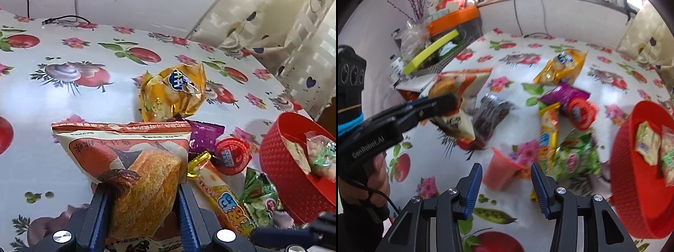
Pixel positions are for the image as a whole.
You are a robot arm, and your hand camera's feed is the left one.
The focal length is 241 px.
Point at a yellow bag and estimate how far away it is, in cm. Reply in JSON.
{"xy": [174, 91], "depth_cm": 29.8}
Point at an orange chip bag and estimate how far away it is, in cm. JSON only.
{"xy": [139, 180], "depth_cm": 10.4}
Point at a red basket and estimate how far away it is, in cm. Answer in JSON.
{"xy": [291, 176], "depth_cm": 24.4}
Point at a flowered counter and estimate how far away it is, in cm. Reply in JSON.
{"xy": [25, 101], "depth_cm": 27.0}
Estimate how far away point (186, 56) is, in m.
0.541
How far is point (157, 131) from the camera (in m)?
0.143
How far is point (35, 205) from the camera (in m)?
0.181
